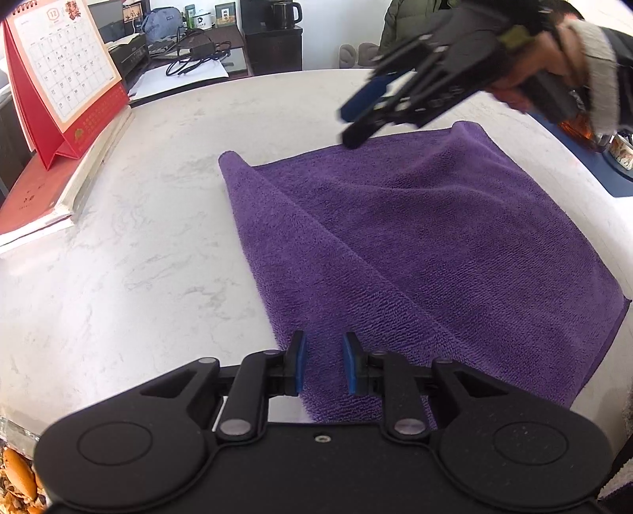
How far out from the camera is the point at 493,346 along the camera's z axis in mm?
167

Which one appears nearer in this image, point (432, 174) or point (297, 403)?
point (297, 403)

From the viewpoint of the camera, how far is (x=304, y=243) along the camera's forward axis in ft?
0.639

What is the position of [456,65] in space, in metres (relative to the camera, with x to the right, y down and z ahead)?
(0.088, -0.136, 0.144)

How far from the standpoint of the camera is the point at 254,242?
0.207 metres

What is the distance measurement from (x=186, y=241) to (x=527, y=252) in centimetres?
28.6

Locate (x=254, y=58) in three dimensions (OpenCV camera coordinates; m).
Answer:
(-0.371, -1.162, 1.263)

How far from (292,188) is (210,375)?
192 millimetres

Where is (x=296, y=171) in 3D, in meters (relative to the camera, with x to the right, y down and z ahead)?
(-0.024, -0.093, 0.259)

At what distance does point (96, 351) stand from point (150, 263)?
8.2 centimetres

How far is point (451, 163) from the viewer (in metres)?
0.274

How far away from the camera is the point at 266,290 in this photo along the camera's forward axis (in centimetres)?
18.5

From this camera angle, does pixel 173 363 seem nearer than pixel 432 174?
Yes

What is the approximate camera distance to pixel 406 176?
254 millimetres

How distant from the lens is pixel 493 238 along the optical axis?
218mm

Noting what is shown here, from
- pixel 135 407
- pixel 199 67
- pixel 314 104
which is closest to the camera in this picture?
pixel 135 407

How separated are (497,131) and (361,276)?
1.179ft

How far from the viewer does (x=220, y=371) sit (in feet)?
0.302

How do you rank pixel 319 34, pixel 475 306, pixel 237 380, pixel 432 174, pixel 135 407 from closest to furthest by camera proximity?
pixel 135 407 → pixel 237 380 → pixel 475 306 → pixel 432 174 → pixel 319 34

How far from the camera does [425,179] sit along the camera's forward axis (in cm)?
25.6

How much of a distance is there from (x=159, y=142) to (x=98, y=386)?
0.299m

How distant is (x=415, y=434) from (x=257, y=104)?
1.381 ft

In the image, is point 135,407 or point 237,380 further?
point 237,380
